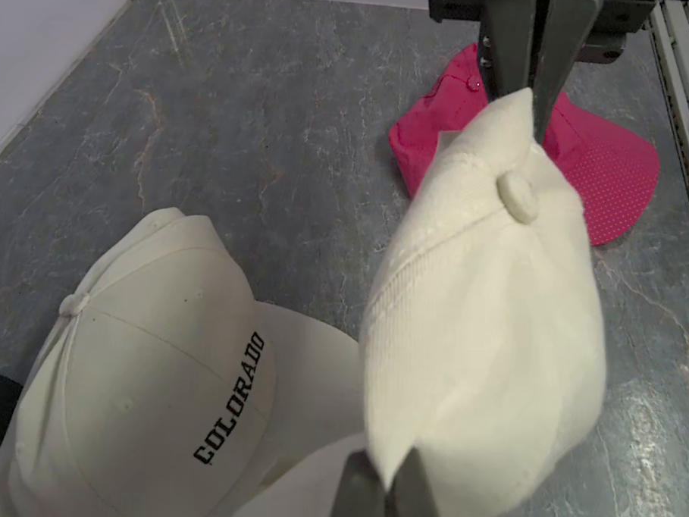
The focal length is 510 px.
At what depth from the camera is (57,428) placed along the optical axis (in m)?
0.29

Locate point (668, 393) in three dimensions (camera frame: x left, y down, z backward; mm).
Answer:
(-242, 92, -382)

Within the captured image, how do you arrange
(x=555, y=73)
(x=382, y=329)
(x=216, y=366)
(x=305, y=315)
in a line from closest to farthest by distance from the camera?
1. (x=382, y=329)
2. (x=555, y=73)
3. (x=216, y=366)
4. (x=305, y=315)

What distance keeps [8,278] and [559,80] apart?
0.48 meters

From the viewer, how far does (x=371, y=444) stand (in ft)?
0.30

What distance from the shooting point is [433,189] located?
125 mm

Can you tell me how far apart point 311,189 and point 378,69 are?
0.19 metres

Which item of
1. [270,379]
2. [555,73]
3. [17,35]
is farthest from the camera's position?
[17,35]

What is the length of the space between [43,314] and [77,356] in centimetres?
17.8

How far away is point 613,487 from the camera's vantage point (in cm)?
35.5

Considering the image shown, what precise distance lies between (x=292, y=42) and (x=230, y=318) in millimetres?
416

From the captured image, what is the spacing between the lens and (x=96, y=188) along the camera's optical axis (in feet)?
1.72

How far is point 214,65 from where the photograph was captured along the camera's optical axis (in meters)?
0.62

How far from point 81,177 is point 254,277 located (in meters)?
0.23

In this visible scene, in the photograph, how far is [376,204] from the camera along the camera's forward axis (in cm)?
49.0

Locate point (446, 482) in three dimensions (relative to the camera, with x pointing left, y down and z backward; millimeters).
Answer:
(-18, 36, -95)

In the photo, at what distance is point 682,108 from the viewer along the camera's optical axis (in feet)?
1.75

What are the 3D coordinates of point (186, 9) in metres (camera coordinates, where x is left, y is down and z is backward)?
(0.218, -0.325, -0.686)

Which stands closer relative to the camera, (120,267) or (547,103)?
(547,103)

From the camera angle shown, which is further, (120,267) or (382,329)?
(120,267)

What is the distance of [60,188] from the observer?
0.53 metres

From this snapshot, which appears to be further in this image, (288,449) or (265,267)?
(265,267)

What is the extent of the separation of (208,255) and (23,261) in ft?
0.79
